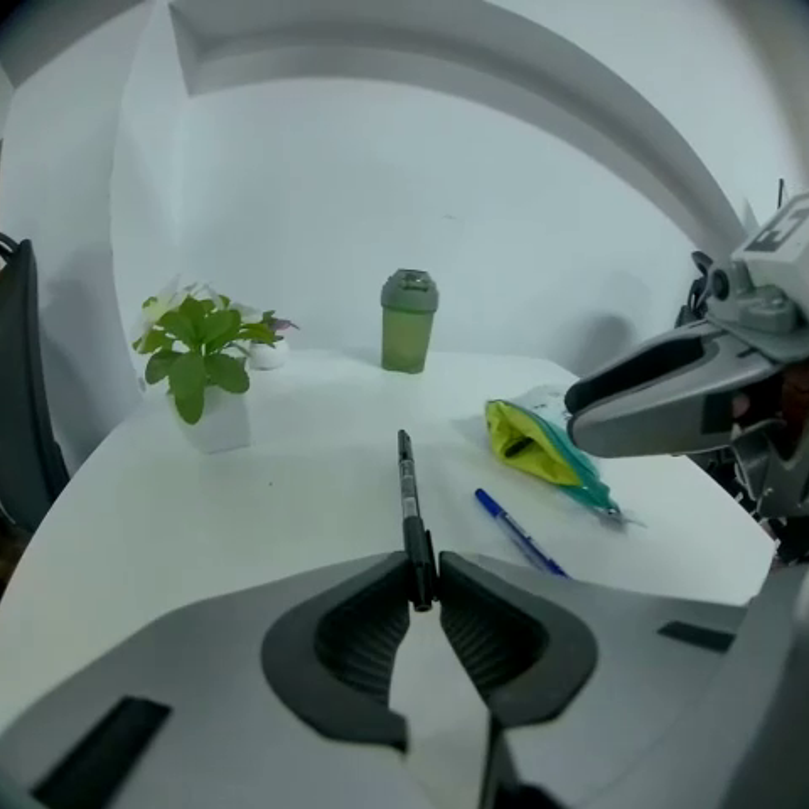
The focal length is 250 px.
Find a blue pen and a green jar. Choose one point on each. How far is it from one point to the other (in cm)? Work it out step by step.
Blue pen: pixel (519, 538), depth ≈ 16.3 cm
Green jar: pixel (412, 297), depth ≈ 32.9 cm
Difference across the image ≈ 27.3 cm
Depth difference = 32.9 − 16.3 = 16.6 cm
Distance = √(difference across the image² + depth difference²) = √(27.3² + 16.6²) = 32.0 cm
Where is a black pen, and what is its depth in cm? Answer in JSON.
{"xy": [418, 597], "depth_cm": 9.7}
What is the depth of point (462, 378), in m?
0.418
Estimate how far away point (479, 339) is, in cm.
63.8
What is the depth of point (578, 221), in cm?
49.5
